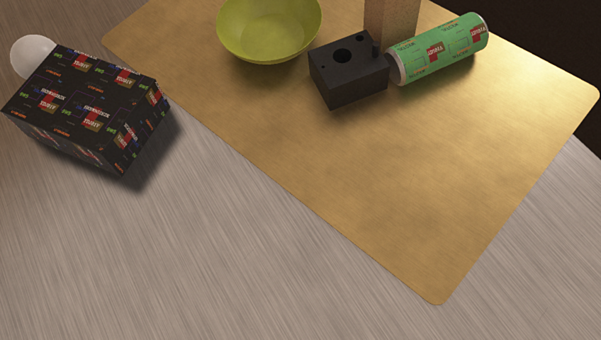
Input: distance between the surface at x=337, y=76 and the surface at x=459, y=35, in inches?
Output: 6.6
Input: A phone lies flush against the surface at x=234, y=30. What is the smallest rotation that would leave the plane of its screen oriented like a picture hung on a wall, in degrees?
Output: 44
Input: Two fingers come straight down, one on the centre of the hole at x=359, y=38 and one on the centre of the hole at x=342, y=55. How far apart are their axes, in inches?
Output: 1.5
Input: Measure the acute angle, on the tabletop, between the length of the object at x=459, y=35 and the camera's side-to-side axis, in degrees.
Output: 26
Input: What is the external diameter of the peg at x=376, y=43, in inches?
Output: 0.4
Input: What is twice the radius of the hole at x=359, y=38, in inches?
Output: 0.4
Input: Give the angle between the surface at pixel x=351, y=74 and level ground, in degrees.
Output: 0
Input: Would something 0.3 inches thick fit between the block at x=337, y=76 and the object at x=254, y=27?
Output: yes
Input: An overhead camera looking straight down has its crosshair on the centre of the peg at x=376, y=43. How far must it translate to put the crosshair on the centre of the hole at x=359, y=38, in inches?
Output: 1.4
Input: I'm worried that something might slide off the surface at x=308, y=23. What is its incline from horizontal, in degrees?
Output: 46
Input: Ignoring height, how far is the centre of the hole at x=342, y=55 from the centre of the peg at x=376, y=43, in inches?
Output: 1.7
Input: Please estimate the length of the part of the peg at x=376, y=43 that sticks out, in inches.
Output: 0.9
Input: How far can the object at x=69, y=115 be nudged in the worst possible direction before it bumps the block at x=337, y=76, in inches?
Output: 7.8
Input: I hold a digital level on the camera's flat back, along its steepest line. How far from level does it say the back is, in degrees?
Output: 28
